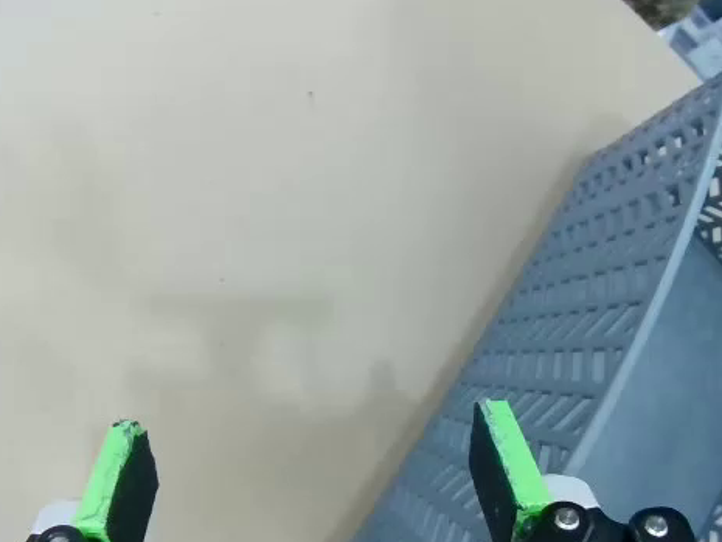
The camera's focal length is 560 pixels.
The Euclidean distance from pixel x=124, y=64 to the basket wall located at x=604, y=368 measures 240 millimetres.
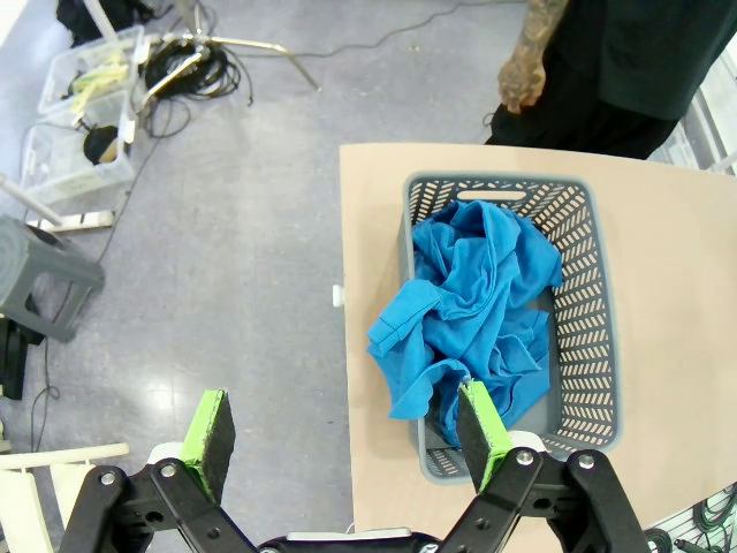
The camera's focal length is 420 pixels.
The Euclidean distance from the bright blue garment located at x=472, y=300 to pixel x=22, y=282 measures 1300 millimetres.
